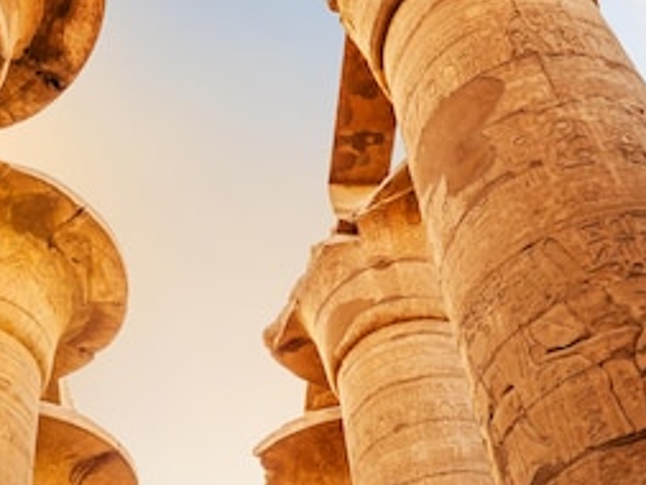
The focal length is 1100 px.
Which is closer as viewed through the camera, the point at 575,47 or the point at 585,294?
the point at 585,294

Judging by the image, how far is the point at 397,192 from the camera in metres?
10.0

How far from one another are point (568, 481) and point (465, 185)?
5.35 ft

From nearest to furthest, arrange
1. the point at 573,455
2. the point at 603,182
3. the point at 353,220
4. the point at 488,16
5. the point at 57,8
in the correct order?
the point at 573,455 < the point at 603,182 < the point at 488,16 < the point at 57,8 < the point at 353,220

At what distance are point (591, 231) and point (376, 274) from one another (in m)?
5.16

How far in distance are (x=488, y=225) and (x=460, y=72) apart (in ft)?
3.46

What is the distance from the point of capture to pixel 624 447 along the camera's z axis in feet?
12.6

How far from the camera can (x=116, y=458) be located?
10.8m

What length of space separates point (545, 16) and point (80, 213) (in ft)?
17.1

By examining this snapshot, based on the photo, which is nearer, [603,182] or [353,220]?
[603,182]

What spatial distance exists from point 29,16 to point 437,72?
3195mm

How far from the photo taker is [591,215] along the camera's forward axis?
4.63 meters

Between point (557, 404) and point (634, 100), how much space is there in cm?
182

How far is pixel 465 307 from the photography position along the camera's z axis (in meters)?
4.83

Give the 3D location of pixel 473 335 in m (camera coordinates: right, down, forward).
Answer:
(0.61, 0.39, 4.70)

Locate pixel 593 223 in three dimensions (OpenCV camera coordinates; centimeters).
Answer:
(105, -6, 460)

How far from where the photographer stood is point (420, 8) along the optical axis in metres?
6.21

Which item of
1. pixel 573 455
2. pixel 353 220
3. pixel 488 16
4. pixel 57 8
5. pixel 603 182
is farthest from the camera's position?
pixel 353 220

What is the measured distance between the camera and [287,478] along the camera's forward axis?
1136 cm

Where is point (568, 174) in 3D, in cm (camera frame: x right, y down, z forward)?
(100, -27, 482)

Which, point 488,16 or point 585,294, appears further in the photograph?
point 488,16

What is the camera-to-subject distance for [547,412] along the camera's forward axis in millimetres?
4124

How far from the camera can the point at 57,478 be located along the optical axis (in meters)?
10.5
